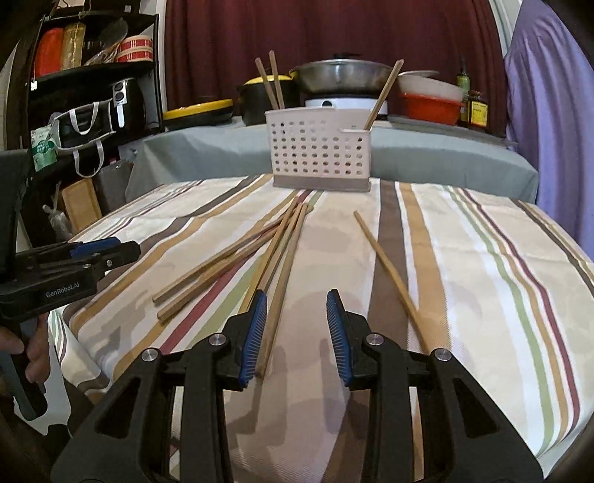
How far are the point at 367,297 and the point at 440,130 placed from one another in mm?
559

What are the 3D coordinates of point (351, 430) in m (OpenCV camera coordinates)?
(0.028, 0.098, 0.084)

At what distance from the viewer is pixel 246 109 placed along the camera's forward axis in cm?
66.9

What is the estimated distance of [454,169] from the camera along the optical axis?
430mm

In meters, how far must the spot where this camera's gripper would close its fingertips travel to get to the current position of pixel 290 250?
0.108

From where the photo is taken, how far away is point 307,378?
0.116 m

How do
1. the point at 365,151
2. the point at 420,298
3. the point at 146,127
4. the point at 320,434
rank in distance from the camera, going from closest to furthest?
1. the point at 320,434
2. the point at 420,298
3. the point at 365,151
4. the point at 146,127

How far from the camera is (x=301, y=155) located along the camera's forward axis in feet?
1.265

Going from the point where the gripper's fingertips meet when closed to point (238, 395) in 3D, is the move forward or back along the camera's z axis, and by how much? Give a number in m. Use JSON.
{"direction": "back", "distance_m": 0.023}

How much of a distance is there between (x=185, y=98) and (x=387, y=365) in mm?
1451

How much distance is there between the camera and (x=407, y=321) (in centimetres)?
14.3

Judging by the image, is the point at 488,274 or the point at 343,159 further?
the point at 343,159

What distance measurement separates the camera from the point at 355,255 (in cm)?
22.0

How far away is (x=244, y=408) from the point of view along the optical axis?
0.324 ft

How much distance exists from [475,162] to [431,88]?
23.5 cm

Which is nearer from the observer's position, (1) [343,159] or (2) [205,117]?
(1) [343,159]

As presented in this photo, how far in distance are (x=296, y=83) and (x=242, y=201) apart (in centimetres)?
47.5

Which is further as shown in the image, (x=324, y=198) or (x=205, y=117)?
(x=205, y=117)

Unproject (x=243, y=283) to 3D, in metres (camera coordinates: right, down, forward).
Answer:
(-0.047, 0.038, 0.194)

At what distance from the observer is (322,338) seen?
14.1 cm

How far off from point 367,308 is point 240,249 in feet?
0.492

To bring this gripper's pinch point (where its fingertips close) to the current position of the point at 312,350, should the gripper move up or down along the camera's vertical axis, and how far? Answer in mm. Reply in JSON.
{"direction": "down", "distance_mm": 34}

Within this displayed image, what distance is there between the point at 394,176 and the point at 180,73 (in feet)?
4.203

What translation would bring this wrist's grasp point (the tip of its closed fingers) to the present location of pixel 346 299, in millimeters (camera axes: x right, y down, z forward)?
(37, 10, 41)

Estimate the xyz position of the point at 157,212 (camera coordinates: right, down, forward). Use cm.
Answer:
(-27.0, -5.3, 38.0)

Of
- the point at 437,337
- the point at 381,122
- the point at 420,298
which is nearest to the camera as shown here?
the point at 437,337

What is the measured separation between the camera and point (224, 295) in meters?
0.181
